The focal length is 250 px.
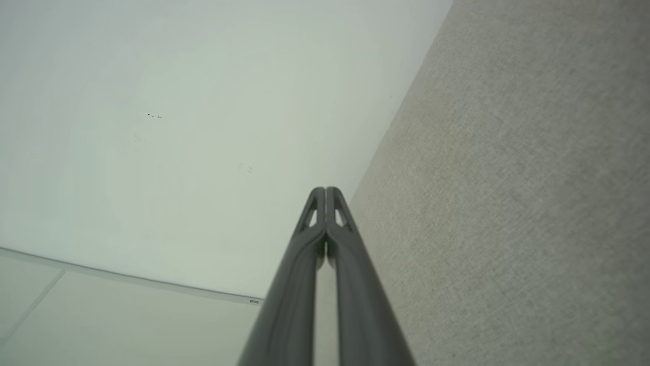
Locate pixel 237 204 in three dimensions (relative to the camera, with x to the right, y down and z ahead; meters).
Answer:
(-0.268, 0.080, 0.771)

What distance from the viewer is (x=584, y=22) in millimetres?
137

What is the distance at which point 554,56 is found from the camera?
152 mm

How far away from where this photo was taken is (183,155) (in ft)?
2.202

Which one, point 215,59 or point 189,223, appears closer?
point 215,59

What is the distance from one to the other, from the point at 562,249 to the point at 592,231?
0.017 meters

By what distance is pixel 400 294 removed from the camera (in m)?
0.249

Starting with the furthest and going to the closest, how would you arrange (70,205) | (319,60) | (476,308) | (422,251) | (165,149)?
(70,205) > (165,149) > (319,60) > (422,251) > (476,308)

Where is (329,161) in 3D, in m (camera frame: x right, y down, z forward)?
(0.016, -0.046, 0.669)

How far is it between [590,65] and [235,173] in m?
0.698

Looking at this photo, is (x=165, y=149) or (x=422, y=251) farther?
(x=165, y=149)

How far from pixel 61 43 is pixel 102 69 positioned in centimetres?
9.3

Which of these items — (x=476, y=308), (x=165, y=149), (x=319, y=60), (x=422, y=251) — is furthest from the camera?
(x=165, y=149)

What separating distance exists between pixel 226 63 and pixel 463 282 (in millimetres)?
576

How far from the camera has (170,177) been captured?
714 millimetres

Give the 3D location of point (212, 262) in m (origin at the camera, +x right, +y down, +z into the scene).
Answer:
(-0.423, 0.317, 0.939)

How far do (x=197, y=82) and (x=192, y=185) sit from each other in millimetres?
312

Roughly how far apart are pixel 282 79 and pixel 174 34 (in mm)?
234

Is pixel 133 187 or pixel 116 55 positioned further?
pixel 133 187

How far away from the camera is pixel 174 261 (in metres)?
0.940

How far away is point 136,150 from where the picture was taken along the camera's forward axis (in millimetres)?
664

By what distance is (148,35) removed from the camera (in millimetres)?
505

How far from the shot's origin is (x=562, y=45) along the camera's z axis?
5.84 inches
